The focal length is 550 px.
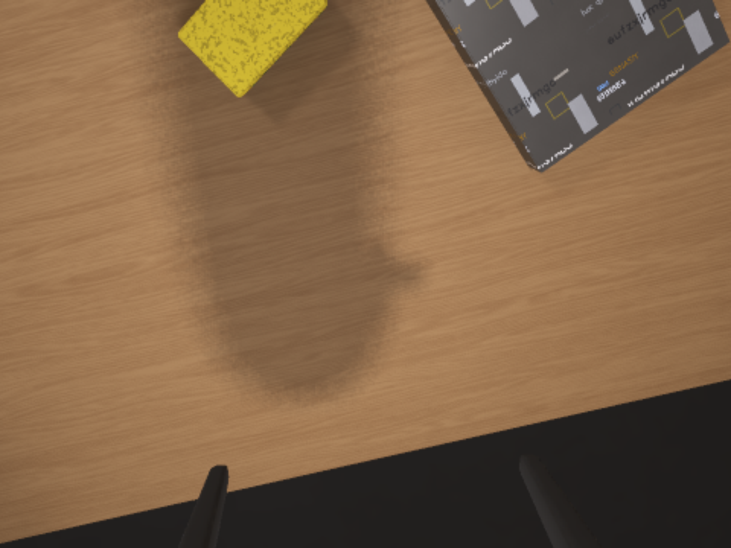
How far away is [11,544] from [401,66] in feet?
6.381

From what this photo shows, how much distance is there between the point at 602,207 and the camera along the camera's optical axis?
1.502 ft

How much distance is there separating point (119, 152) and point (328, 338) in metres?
0.226

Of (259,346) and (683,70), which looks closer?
(683,70)

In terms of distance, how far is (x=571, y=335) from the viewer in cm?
50.2

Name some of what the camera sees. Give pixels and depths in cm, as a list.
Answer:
- sponge (247,35): 35.8 cm

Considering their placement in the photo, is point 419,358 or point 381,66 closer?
point 381,66

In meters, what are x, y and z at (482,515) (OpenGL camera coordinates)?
(0.367, -0.764, -1.760)

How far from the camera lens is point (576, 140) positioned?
1.331 feet

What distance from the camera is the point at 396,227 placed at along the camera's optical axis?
448 millimetres

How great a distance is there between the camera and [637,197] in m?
0.457

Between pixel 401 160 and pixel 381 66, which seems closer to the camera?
pixel 381 66

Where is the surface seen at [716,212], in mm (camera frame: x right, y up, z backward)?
(289, 51, -468)

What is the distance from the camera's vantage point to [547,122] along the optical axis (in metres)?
0.399

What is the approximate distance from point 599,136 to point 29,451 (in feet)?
1.866

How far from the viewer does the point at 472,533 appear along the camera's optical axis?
70.36 inches

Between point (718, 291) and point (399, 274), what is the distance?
0.282 metres

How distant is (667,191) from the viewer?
457 mm
